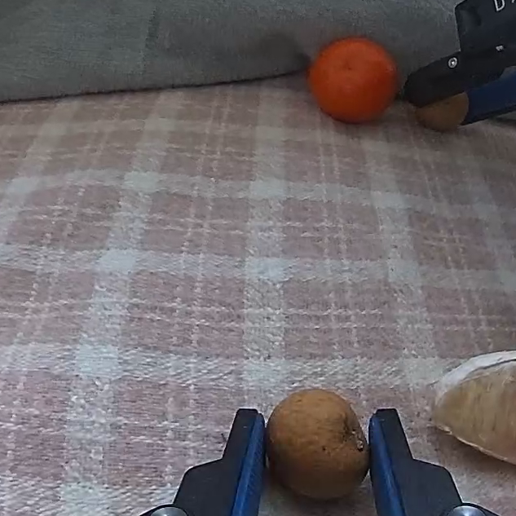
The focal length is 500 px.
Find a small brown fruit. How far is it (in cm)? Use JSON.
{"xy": [315, 435], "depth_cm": 11.1}
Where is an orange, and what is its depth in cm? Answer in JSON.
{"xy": [351, 74], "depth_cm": 21.1}
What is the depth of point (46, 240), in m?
0.153
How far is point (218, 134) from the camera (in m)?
0.204
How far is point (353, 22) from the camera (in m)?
0.218
